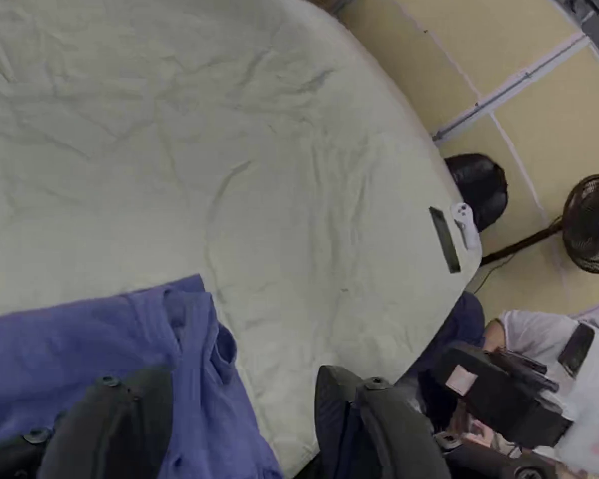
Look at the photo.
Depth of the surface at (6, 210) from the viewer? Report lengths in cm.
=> Roughly 14.1 cm.
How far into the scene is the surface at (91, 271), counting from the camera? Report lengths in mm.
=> The depth is 178 mm.
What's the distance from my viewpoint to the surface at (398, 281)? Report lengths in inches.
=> Estimated at 17.3 in.
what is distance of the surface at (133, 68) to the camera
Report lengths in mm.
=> About 268 mm.
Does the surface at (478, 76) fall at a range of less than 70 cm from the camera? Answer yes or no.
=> No
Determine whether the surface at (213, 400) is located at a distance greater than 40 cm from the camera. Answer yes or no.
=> No
